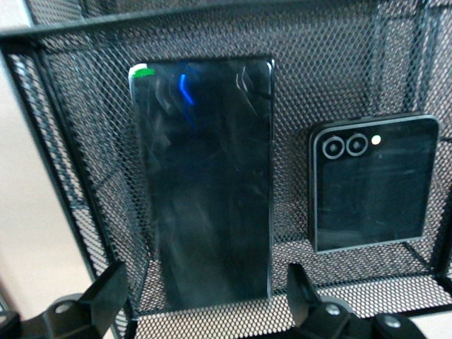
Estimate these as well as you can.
(1) If you removed whichever of the long slim black phone at pixel (201, 180) or the small squarish black phone at pixel (371, 186) is further right in the image, which would remain?
Solution: The long slim black phone.
(2) From which side of the photo should a sideways-moving cover start so that the long slim black phone at pixel (201, 180) stays visible longer than the small squarish black phone at pixel (371, 186), right or left?
Solution: Right.
